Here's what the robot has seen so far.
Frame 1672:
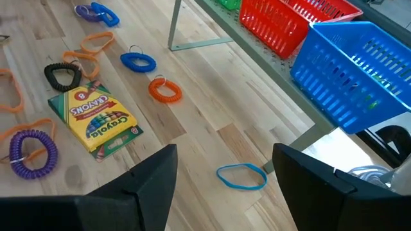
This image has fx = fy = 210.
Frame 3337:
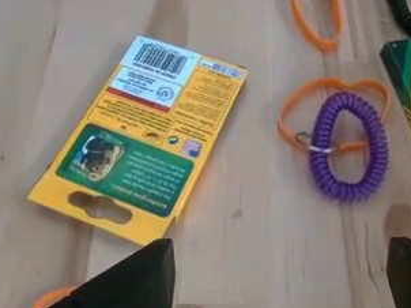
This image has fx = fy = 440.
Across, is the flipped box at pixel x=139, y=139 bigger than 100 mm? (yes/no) No.
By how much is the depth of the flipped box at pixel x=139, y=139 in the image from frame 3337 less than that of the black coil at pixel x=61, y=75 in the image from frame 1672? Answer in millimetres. 88 mm.
